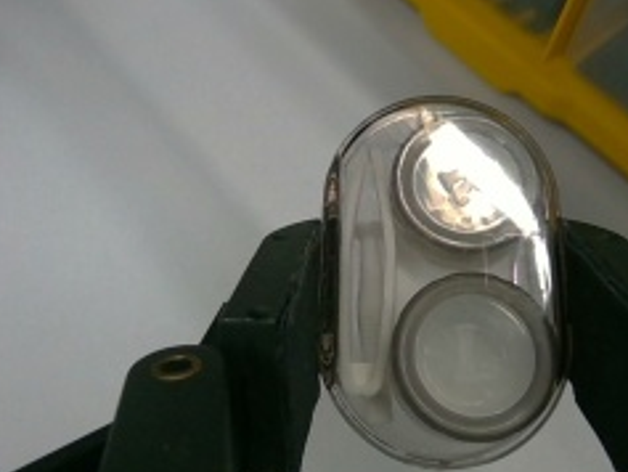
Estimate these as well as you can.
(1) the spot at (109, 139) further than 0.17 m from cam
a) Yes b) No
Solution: a) Yes
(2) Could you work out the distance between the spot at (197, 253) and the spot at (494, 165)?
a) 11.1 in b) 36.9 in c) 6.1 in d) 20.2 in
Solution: c) 6.1 in
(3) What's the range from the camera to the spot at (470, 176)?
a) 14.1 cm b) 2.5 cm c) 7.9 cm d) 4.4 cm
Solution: c) 7.9 cm
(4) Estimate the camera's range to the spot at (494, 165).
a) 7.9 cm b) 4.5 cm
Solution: a) 7.9 cm
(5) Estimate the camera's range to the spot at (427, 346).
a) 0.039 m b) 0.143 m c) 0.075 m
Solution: c) 0.075 m
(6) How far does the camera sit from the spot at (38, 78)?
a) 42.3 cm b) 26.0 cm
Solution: b) 26.0 cm
